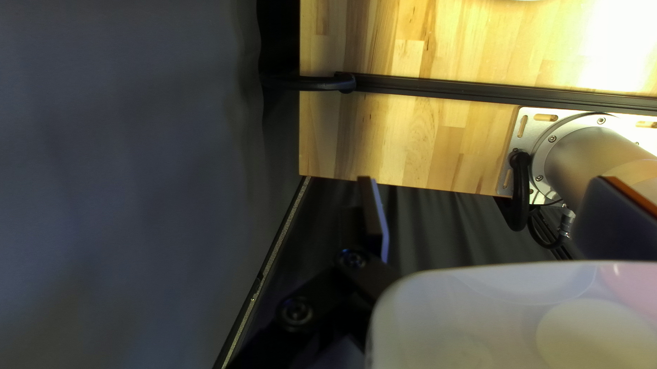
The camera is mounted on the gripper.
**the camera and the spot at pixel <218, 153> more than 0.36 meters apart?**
yes

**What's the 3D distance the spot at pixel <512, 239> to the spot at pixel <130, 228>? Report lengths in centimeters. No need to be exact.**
Approximately 64 centimeters.

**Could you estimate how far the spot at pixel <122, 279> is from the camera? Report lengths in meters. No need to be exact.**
Maybe 0.35 meters.

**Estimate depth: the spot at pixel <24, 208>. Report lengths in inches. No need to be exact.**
I'd estimate 10 inches.

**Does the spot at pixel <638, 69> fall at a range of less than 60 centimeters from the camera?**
yes

